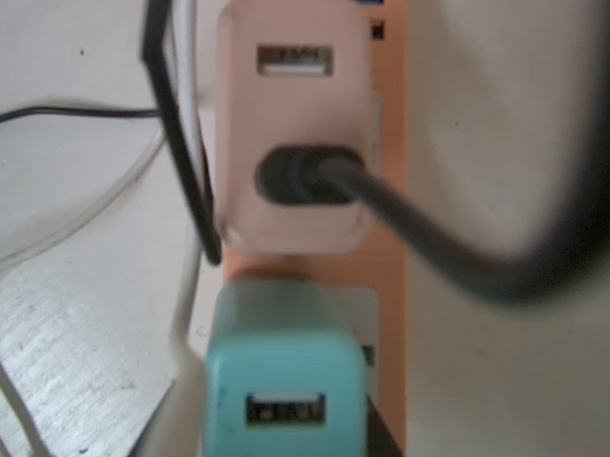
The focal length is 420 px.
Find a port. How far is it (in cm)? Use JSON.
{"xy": [298, 409], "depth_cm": 6.8}
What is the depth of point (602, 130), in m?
0.15
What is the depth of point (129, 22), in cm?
14.7
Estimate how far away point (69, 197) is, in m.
0.14
